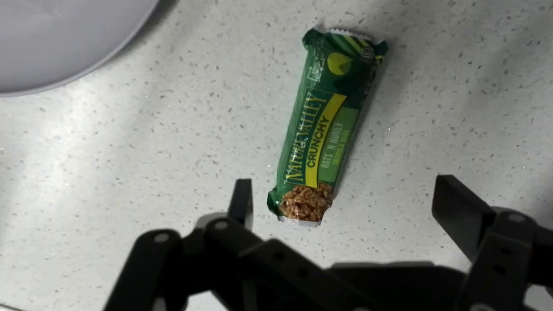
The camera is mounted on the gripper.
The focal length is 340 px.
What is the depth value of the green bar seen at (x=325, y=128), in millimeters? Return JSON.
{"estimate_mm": 207}
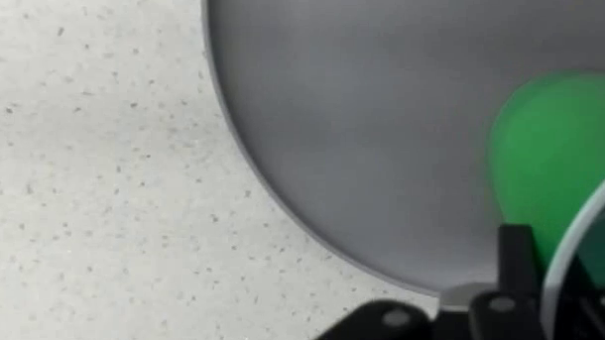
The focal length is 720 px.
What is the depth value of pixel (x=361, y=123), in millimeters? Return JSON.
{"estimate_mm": 312}
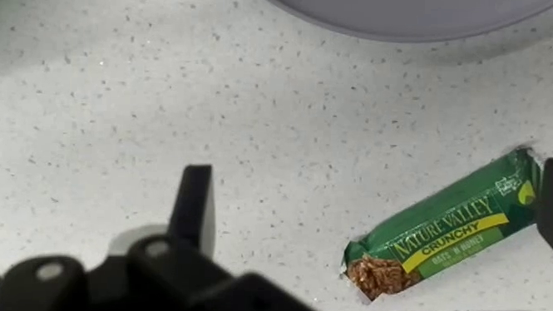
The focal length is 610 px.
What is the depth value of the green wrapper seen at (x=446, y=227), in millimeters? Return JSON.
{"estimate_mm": 354}
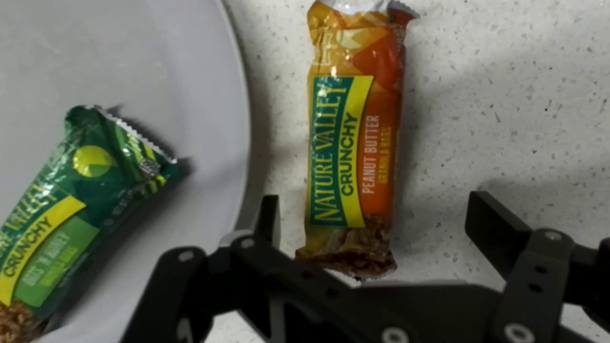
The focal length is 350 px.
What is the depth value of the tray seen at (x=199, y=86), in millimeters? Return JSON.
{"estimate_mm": 162}
